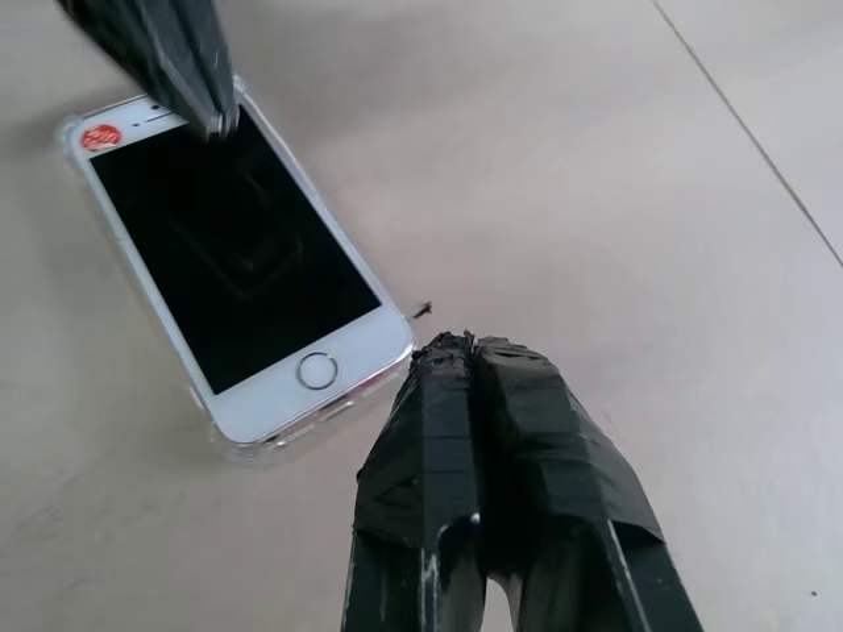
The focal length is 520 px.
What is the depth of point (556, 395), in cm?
7.2
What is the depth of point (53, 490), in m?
0.126
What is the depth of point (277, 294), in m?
0.150
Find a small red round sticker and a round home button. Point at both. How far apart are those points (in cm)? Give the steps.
Small red round sticker: pixel (100, 137), depth ≈ 16.1 cm
Round home button: pixel (318, 368), depth ≈ 14.4 cm
Gap in the image plane ≈ 10.0 cm
Depth gap = 16.1 - 14.4 = 1.7 cm
Total distance = √(gap in the image plane² + depth gap²) = √(10.0² + 1.7²) = 10.1 cm
